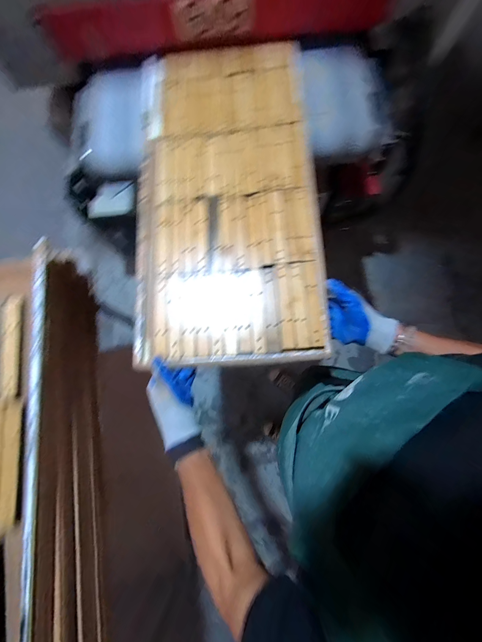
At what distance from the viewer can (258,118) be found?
2.271 feet

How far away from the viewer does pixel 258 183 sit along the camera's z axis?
0.632 meters

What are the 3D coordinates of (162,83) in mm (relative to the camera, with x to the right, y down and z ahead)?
(-211, -641, 718)

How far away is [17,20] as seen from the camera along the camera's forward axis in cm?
73.0

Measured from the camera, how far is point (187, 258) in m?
0.589

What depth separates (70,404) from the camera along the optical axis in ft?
1.870

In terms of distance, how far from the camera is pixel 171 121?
0.717 metres

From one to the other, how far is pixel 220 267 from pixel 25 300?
15.07 inches

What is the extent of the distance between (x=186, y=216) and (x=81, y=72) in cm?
67.1

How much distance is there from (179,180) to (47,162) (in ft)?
4.632

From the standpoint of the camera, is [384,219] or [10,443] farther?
[384,219]

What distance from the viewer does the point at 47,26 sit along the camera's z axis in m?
0.715

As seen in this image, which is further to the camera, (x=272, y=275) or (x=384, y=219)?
(x=384, y=219)

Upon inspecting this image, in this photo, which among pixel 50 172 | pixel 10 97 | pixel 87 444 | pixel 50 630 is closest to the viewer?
pixel 50 630

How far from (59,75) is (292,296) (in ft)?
3.361

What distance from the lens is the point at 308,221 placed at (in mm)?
595

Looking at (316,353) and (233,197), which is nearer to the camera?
(316,353)

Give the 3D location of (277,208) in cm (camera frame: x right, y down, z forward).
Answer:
(8.4, -25.7, 60.6)

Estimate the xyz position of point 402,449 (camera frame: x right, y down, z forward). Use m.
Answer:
(0.136, 0.108, 0.220)

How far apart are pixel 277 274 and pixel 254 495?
121.4 centimetres

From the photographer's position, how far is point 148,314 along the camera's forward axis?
0.571 m

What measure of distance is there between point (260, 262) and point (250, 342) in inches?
6.99

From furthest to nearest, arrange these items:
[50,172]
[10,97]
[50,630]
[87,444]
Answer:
[50,172]
[10,97]
[87,444]
[50,630]
